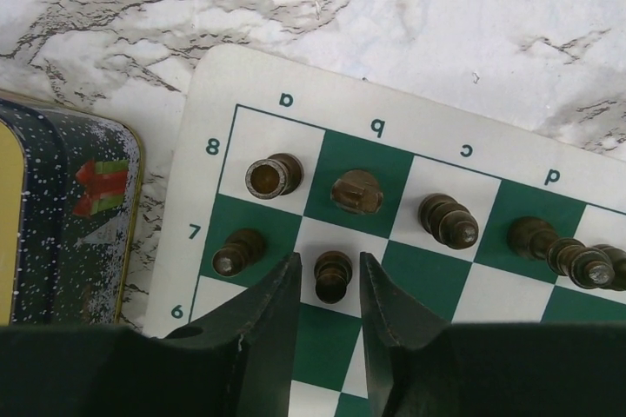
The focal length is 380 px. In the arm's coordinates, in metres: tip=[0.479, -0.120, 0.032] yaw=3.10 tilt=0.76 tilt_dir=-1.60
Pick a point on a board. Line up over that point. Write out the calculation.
Board: at (271, 106)
Spot straight below the gripper: (329, 259)
Error right in the picture ≈ -0.024 m
Error up in the picture ≈ 0.061 m
Picture right, in the arm's axes = (cos(yaw), sin(yaw)) = (cos(3.10), sin(3.10)) = (-0.999, 0.042)
Picture up, in the arm's axes = (-sin(yaw), cos(yaw)) = (-0.042, -0.999)
Move = error right * picture right + error up * picture up = -0.024 * (-0.999, 0.042) + 0.061 * (-0.042, -0.999) = (0.021, -0.062) m
Goal = tip + move = (0.479, -0.120) + (0.021, -0.062) = (0.500, -0.182) m
Length of the move = sqrt(0.021^2 + (-0.062)^2) = 0.065 m
Lined up before moving (within 0.02 m)? 0.065 >= 0.02, so no
